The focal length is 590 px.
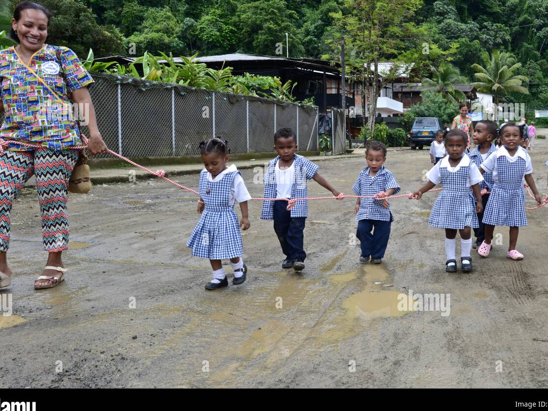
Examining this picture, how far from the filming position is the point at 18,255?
5.74 metres

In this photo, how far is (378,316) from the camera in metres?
4.01

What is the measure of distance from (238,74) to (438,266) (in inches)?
1178

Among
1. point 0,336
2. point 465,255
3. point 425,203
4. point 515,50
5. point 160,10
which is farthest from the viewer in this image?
point 515,50

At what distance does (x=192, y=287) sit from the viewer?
4768mm

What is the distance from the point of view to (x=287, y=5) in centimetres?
5768

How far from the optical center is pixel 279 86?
84.0 feet

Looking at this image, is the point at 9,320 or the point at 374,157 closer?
the point at 9,320

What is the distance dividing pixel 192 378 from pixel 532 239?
5275mm

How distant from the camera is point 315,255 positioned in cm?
606

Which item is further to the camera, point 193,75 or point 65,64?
point 193,75

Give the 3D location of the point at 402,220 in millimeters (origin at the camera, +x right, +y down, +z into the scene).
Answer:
(1809, 206, 8306)

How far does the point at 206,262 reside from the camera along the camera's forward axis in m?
5.68

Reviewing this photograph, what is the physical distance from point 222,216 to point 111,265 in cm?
132

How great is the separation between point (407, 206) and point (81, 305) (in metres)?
6.49

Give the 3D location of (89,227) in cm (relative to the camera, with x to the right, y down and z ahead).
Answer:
(-231, 27, 742)

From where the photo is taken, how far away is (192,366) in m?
3.15

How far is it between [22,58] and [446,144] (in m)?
3.71

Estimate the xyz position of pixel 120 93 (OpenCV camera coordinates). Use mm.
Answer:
(-3518, -2569, 13522)

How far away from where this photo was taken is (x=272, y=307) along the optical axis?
14.0ft

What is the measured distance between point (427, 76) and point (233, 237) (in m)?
52.3

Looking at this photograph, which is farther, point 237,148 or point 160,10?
point 160,10

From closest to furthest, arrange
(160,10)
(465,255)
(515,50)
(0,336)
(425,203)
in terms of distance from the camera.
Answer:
(0,336)
(465,255)
(425,203)
(160,10)
(515,50)
